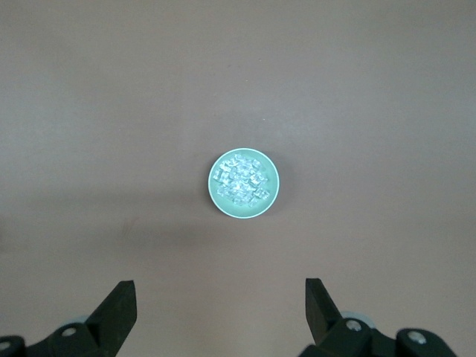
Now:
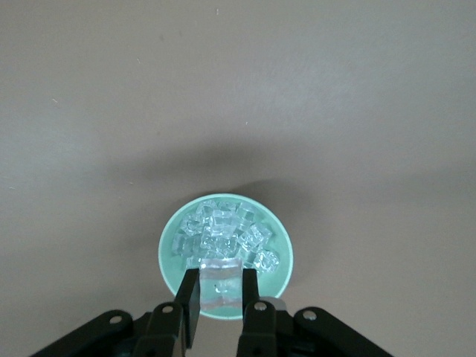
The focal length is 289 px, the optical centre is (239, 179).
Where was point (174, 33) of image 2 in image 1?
[235, 66]
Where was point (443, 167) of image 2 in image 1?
[359, 161]
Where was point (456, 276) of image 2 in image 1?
[359, 222]
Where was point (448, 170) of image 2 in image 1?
[361, 163]
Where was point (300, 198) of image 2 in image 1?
[285, 164]
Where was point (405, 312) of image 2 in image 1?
[331, 240]
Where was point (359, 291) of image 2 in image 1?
[308, 224]
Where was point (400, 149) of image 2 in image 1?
[339, 147]
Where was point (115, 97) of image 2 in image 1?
[196, 91]
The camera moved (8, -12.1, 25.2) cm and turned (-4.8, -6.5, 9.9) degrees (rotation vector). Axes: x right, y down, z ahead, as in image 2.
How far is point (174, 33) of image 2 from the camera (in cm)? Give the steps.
Same point in image 1: (235, 66)
Lens distortion: small
Without the rotation = (235, 66) rotated by (4.8, 6.5, -9.9) degrees = (246, 37)
Shift in x = 246 - 174 = 72 px
Pixels from centre = 246 - 239 = 7 px
Depth = (focal length * move right - pixels from centre * move ahead) / shift = (289 * 8 - 7 * 25.2) / 72 = (2312 - 176.4) / 72 = 2135.6 / 72 = 29.7 cm
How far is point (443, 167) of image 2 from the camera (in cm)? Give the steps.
Same point in image 1: (359, 161)
Lens distortion: small
Without the rotation = (359, 161) rotated by (4.8, 6.5, -9.9) degrees = (394, 110)
Shift in y = 110 - 167 = -57 px
Pixels from centre = 110 - 179 = -69 px
Depth = (focal length * move down - pixels from centre * move ahead) / shift = (289 * (-12.1) - (-69) * 25.2) / (-57) = (-3496.9 - (-1738.8)) / (-57) = -1758.1 / (-57) = 30.8 cm
